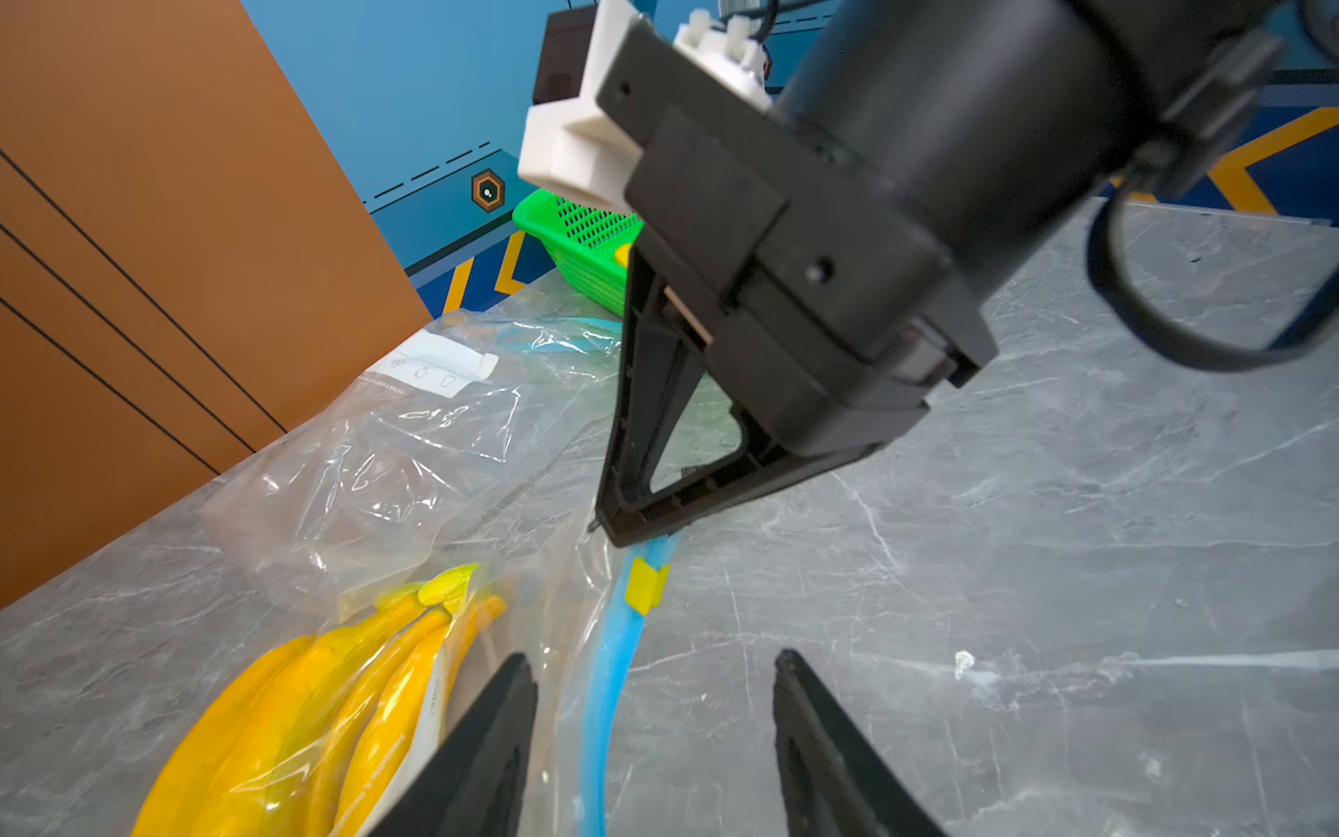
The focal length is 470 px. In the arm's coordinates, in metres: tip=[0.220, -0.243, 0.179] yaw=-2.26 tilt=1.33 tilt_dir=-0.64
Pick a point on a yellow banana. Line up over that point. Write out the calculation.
Yellow banana: pixel (169, 806)
Spot straight below the gripper: below the picture
Gap right in the picture ≈ -0.227 m
Gap up in the picture ≈ 0.008 m
Picture right, in the arm's axes = (cos(yaw), sin(yaw)) = (cos(-2.26), sin(-2.26)) = (-0.636, -0.772)
Picture up, in the arm's axes = (-sin(yaw), cos(yaw)) = (0.772, -0.636)
Move = gap right * picture right + gap up * picture up = -0.227 * (-0.636, -0.772) + 0.008 * (0.772, -0.636) = (0.151, 0.170) m
New position = tip + move = (0.220, -0.243) + (0.151, 0.170) = (0.371, -0.073) m
Length of the move = sqrt(0.151^2 + 0.170^2) = 0.227 m
Already lined up (within 0.02 m)? 0.227 >= 0.02, so no
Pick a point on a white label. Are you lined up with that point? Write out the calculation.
White label: pixel (429, 361)
Spot straight below the gripper: below the picture
Gap right in the picture ≈ -0.221 m
Gap up in the picture ≈ 0.298 m
Picture right, in the arm's axes = (cos(yaw), sin(yaw)) = (cos(-2.26), sin(-2.26)) = (-0.636, -0.772)
Picture up, in the arm's axes = (-sin(yaw), cos(yaw)) = (0.772, -0.636)
Move = gap right * picture right + gap up * picture up = -0.221 * (-0.636, -0.772) + 0.298 * (0.772, -0.636) = (0.371, -0.019) m
New position = tip + move = (0.220, -0.243) + (0.371, -0.019) = (0.591, -0.262) m
Length of the move = sqrt(0.371^2 + (-0.019)^2) = 0.371 m
Lined up (within 0.02 m)? 0.371 >= 0.02, so no
